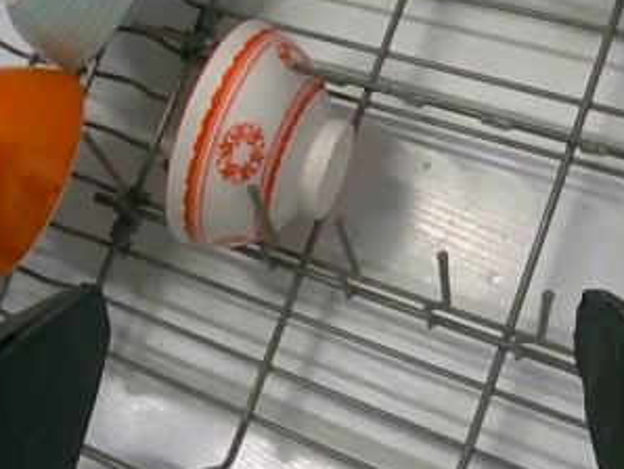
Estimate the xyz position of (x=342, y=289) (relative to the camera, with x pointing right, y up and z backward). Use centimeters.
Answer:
(1.6, -2.8, -42.9)

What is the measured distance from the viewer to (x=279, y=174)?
14.29 inches

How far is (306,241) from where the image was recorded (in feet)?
1.423

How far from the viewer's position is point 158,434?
1.525ft

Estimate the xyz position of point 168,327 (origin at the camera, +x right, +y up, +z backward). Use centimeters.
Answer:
(-7.9, -5.1, -46.7)

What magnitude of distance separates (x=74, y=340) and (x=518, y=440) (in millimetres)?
308

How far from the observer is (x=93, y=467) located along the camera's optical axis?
1.560ft

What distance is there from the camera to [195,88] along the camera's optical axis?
1.182 ft

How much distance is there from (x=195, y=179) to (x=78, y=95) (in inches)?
3.76

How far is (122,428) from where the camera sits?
1.553ft

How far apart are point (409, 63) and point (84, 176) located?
0.205m

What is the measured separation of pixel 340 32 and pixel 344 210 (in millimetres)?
105

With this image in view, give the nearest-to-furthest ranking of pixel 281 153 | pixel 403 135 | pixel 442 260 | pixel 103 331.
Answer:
1. pixel 103 331
2. pixel 281 153
3. pixel 442 260
4. pixel 403 135

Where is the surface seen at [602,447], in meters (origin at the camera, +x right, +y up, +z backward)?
(0.047, -0.034, -0.131)

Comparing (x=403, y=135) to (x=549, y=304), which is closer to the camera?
(x=549, y=304)

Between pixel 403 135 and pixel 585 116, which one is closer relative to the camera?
pixel 585 116

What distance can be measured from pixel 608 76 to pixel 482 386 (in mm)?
173

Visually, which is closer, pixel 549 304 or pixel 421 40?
pixel 549 304

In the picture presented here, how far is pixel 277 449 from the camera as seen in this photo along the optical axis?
1.447ft

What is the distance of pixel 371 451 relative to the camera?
423mm

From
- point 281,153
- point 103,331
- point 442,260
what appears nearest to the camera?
point 103,331

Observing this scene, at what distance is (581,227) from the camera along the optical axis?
0.410 m

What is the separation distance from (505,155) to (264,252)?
13.6cm
